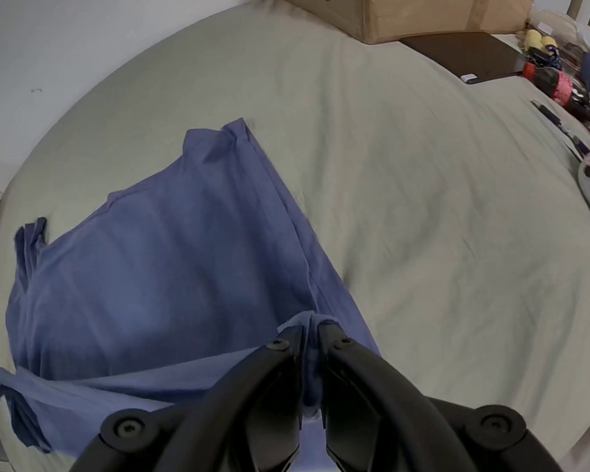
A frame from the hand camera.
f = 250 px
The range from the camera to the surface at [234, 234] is 0.21 metres.
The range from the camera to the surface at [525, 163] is 0.19 metres.
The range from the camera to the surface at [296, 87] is 0.29 metres.
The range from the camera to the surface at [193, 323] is 0.19 metres.
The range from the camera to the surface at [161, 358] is 0.19 metres.
